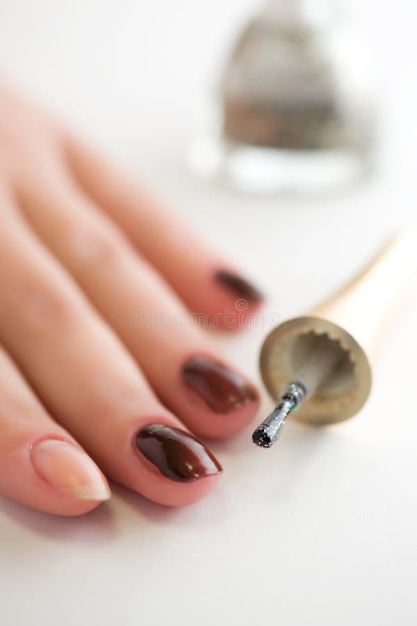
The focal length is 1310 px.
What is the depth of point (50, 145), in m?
0.268
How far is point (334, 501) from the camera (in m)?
0.195
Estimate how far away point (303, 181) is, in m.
0.299
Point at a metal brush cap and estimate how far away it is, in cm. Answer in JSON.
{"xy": [296, 353], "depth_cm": 20.4}
